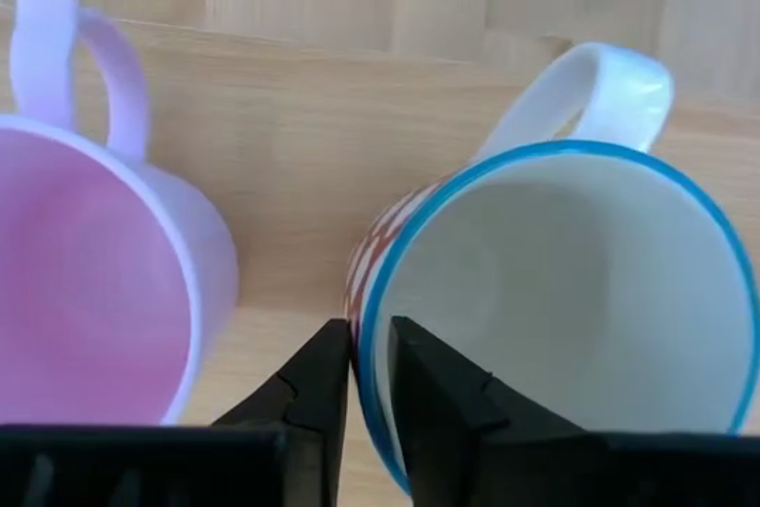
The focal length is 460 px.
Straight-line distance, gripper fingertips to the pink mug seen at (16, 283)?
4.6 inches
